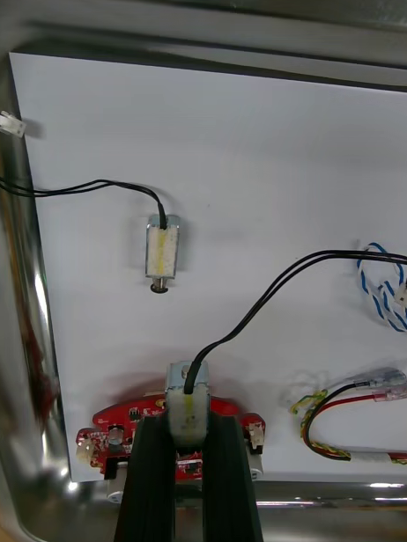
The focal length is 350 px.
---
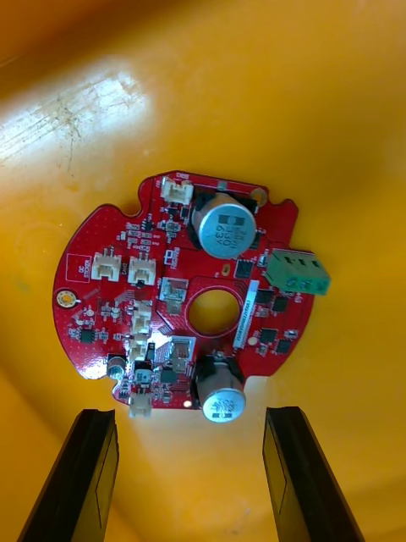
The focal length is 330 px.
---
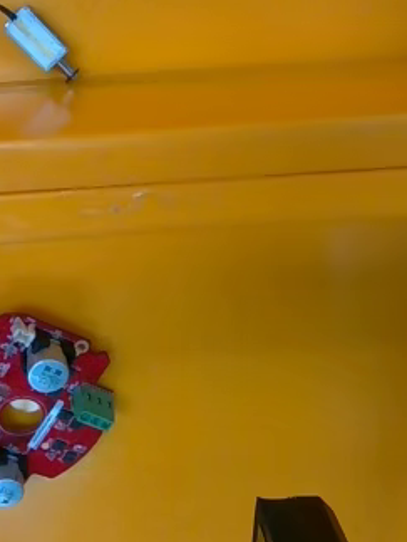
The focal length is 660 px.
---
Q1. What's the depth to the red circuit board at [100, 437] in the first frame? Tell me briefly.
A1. Around 0.163 m.

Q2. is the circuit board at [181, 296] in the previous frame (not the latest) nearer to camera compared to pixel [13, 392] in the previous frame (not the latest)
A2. yes

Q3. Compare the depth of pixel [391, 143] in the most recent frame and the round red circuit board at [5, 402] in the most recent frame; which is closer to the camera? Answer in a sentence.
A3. Pretty sure it's pixel [391, 143] in the most recent frame.

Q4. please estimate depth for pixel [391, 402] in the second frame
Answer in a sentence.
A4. It's about 0.143 m away.

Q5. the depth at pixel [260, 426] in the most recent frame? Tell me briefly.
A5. Estimated at 0.305 m.

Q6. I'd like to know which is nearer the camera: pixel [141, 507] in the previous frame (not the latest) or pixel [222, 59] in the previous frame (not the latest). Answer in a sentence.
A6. The closer one is pixel [222, 59] in the previous frame (not the latest).

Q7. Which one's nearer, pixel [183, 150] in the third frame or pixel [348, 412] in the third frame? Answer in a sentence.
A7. Pixel [183, 150] in the third frame is the nearer one.

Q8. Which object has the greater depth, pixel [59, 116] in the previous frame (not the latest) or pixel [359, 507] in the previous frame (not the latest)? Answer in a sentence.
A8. It's pixel [359, 507] in the previous frame (not the latest).

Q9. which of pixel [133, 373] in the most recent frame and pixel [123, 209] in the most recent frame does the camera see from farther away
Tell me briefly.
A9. Pixel [133, 373] in the most recent frame, by depth.

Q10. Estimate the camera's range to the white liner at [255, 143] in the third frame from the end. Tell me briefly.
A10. Estimated at 0.113 m.

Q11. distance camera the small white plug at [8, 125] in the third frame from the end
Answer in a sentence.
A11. The small white plug at [8, 125] in the third frame from the end sits about 0.099 m away.

